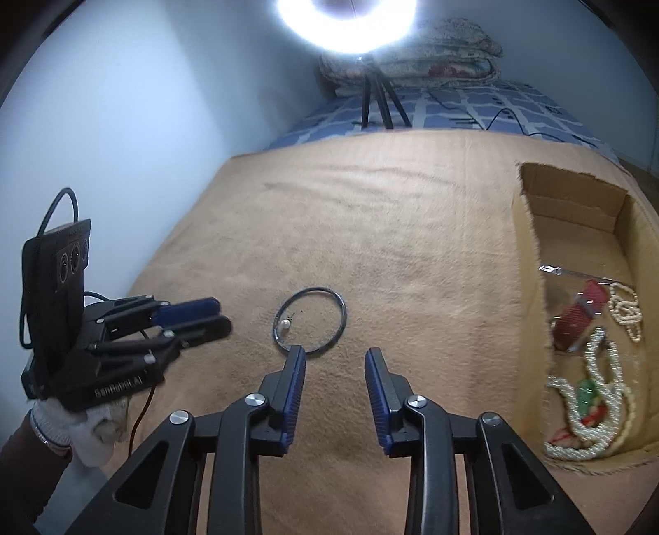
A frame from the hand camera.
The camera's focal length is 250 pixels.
Camera distance of the tripod at x=383, y=109? -> 409 mm
Along the viewing direction, how far away is the cardboard box at x=531, y=264? -> 133 mm
how far is the tripod at x=383, y=109 from the cardboard box at x=531, y=264 in real life -> 439 mm
Estimate how far the spot at x=333, y=469 lies from the spot at x=270, y=489 in the physical scene. -> 54 mm
Guess how far the spot at x=326, y=331 is from the lens. -> 213 mm
What's the 3D distance the spot at x=289, y=384 to the spot at x=274, y=340? -> 141 mm
What's the depth of the spot at x=333, y=469 in this frame? -> 142 mm
